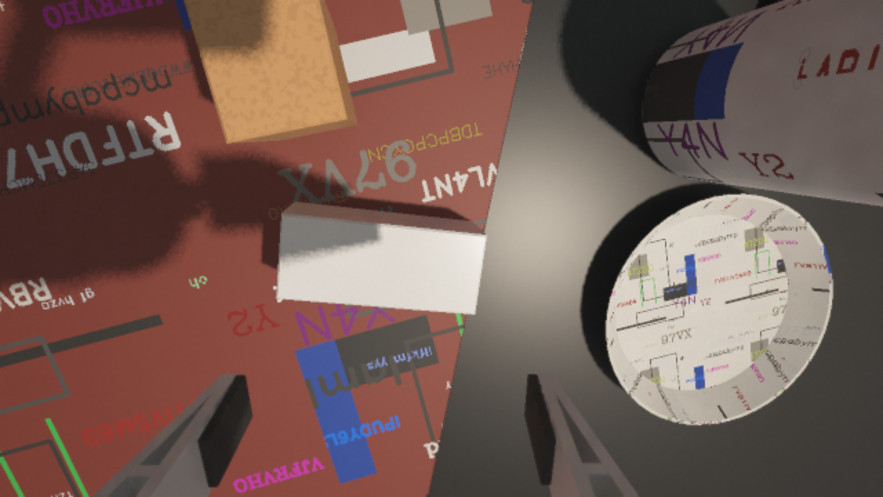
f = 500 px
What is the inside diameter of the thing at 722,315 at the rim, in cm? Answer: Around 10.9 cm
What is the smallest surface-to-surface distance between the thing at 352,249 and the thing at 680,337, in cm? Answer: Around 6.3 cm
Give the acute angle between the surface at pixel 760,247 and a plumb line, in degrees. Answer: Around 90 deg
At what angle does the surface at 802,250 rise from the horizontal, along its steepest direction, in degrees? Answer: Around 55 deg
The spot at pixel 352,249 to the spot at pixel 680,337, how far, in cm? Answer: Around 16.8 cm
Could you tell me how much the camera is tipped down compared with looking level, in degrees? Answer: Around 75 deg
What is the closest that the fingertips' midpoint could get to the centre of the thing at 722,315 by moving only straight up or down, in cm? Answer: Around 15.8 cm
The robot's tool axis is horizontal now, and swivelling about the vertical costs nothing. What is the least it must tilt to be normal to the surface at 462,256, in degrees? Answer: Around 90 deg
